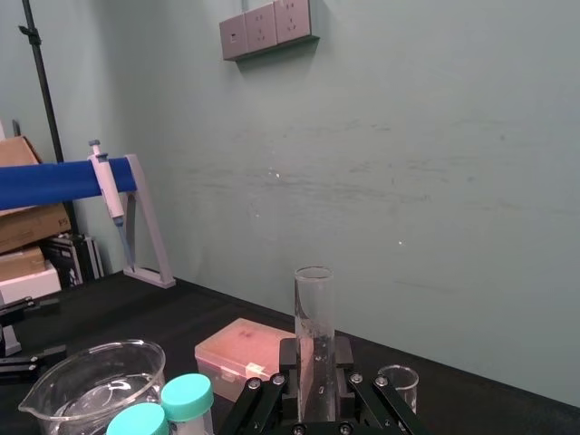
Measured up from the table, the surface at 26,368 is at 4.0 in.
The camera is 11.9 in above the table.
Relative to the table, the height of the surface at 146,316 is 0.0 in.
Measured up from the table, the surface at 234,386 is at 1.2 in.
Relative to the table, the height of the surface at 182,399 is 5.2 in.
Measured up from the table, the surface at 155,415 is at 5.2 in.
